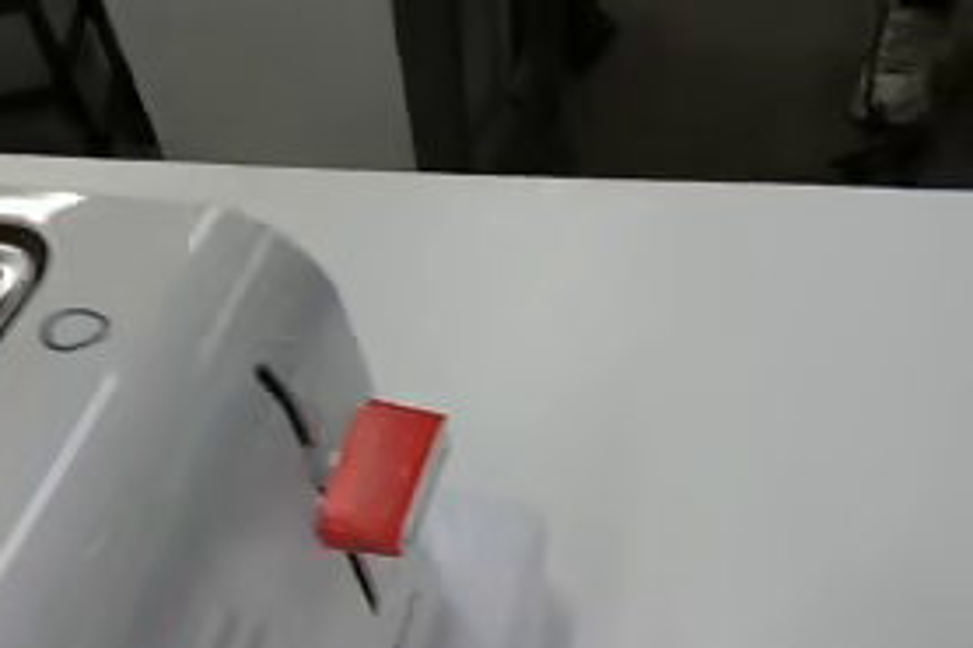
Q1. How much does the red lever at 383,481 measure along its longest side? Round it. Spell it out.
A1. Four centimetres

Q2. What gripper opening do I need for the red lever at 383,481? Round it. Spell it out.
A2. Two centimetres

Q3. How much distance separates the camera from the red lever at 383,481? Round it. Spell it out.
A3. Twenty-three centimetres

